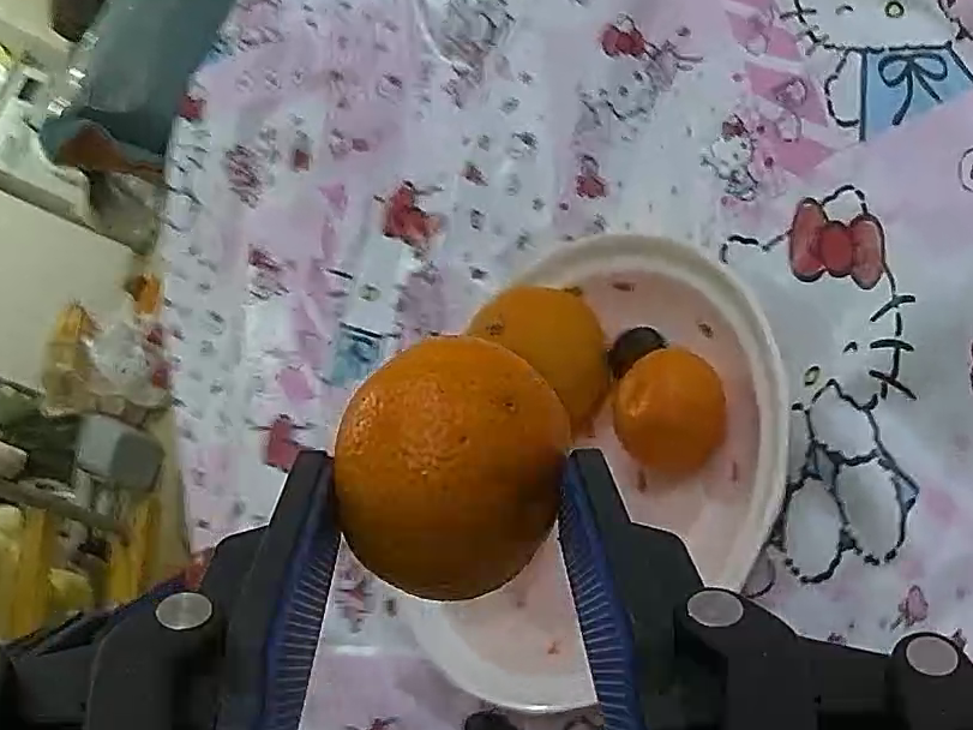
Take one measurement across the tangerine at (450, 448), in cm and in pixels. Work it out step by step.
True size ≈ 4.3 cm
Edges: (423, 596), (471, 338)
Apparent size = √((471 − 423)² + (596 − 338)²) = 262 px
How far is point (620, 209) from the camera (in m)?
0.33
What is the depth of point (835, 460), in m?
0.21
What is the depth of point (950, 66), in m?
0.22
